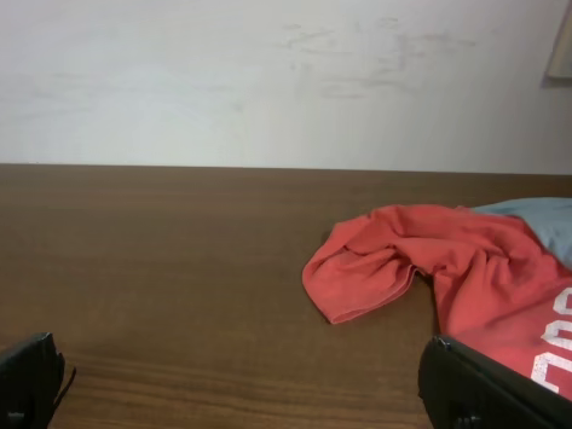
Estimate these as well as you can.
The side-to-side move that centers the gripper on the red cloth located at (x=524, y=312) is 22 centimeters to the right.
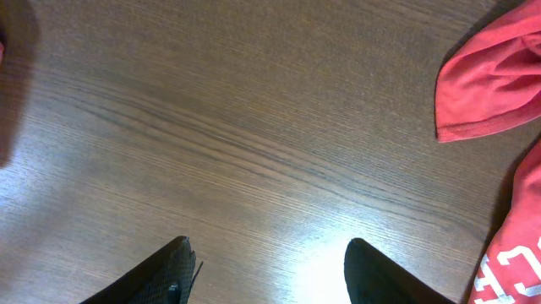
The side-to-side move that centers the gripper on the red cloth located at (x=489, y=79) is 20 centimeters to the right.
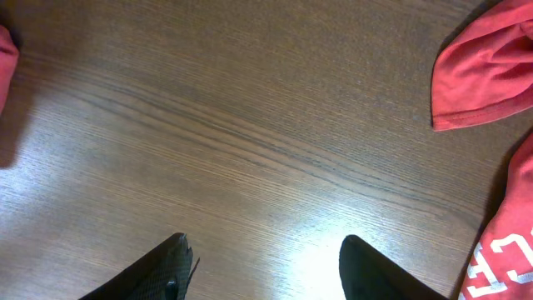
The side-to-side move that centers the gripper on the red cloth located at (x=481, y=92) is 20 centimeters to the right.
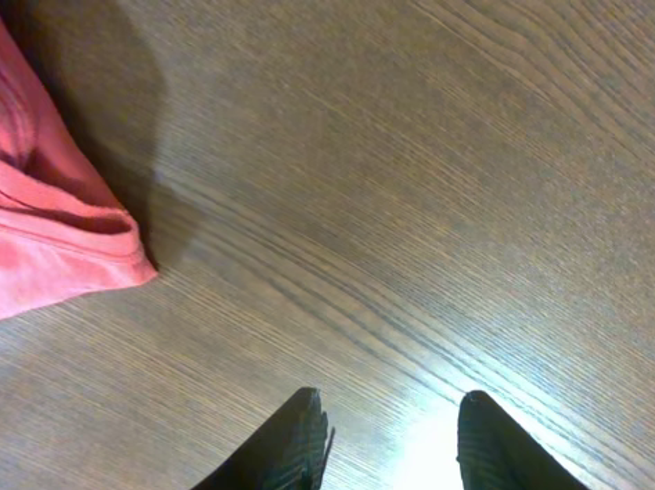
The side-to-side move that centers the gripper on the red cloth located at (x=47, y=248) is 17 centimeters to the left.
